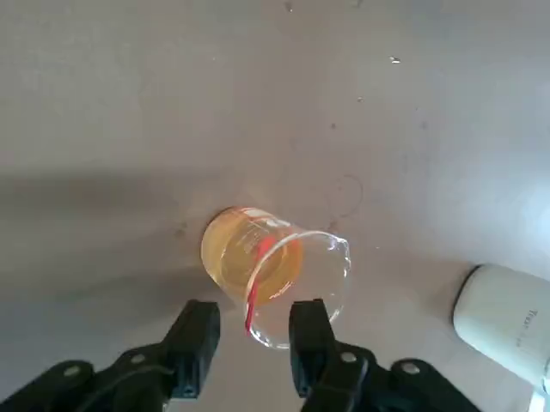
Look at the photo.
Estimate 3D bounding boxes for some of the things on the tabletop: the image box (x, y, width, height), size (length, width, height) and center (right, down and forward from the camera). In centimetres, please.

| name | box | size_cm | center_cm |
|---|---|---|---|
| clear glass cup | [201, 207, 150, 141] | [7.6, 7.1, 9.6] | [-0.6, 3.9, 24.2] |

